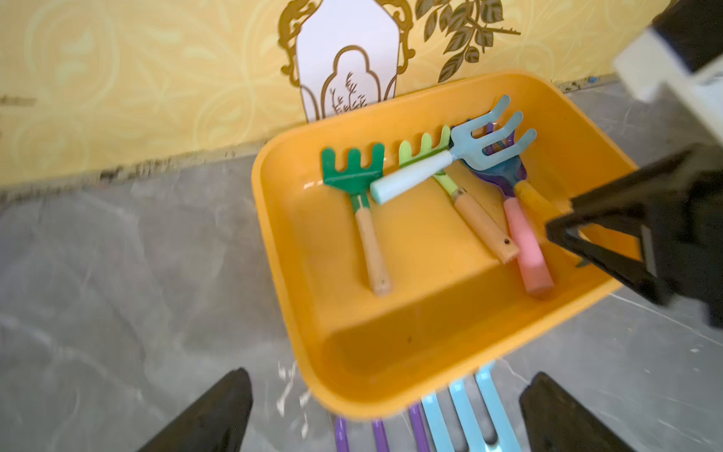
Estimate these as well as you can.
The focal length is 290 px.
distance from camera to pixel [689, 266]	11.3 centimetres
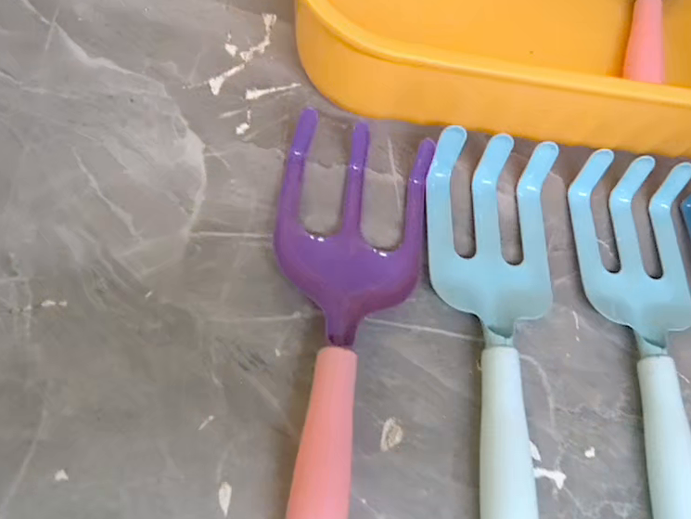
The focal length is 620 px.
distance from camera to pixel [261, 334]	27.7 centimetres
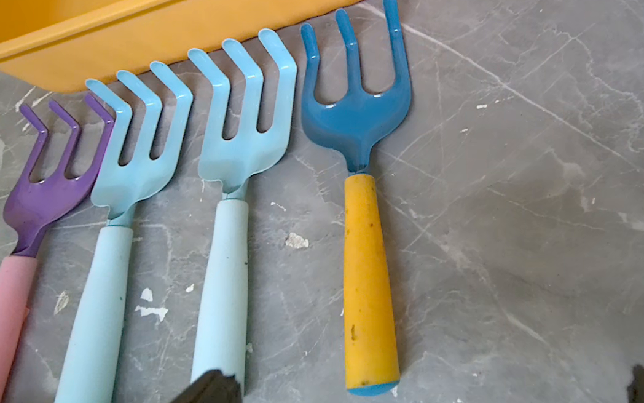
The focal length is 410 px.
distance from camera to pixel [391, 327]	20.5 centimetres
